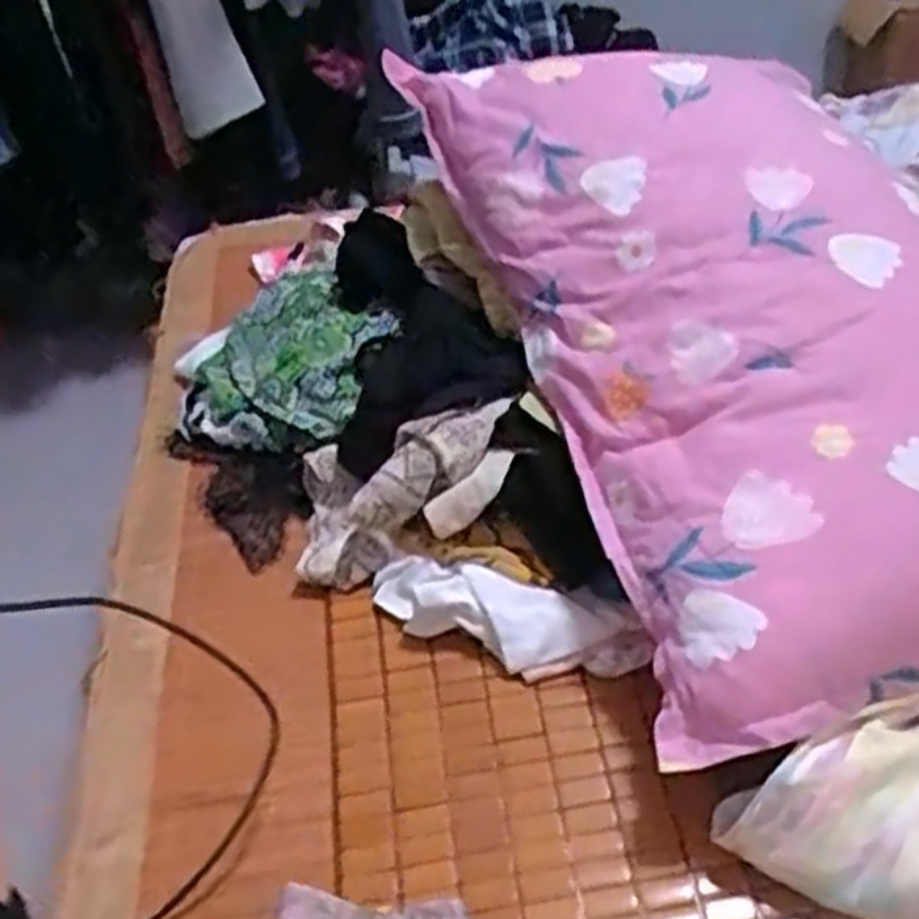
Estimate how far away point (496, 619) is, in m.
0.74
